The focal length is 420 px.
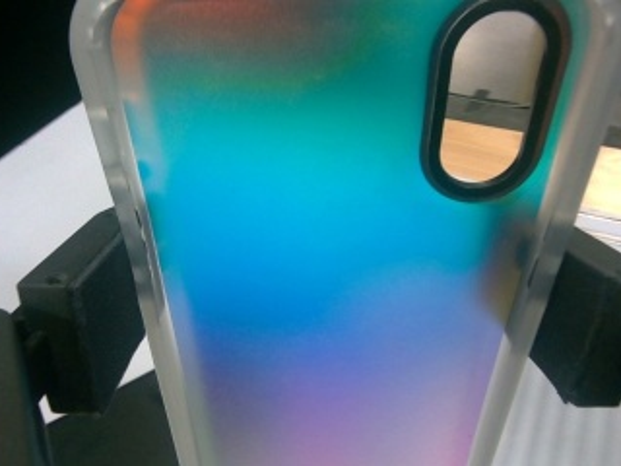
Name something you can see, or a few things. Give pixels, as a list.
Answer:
- case (334, 263)

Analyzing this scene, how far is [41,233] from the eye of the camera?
0.40 metres

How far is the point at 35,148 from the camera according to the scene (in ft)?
1.65

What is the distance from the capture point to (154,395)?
27.3 centimetres

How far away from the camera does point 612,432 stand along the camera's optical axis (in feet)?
0.73

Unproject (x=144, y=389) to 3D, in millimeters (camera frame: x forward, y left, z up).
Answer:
(276, 111, -105)

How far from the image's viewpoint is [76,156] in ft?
1.56

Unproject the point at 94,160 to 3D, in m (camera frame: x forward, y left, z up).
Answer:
(0.465, 0.246, 0.083)

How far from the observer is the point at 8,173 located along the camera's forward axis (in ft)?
1.56

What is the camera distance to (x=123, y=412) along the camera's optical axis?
10.58 inches

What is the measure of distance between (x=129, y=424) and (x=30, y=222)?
0.26m

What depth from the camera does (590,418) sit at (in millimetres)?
227
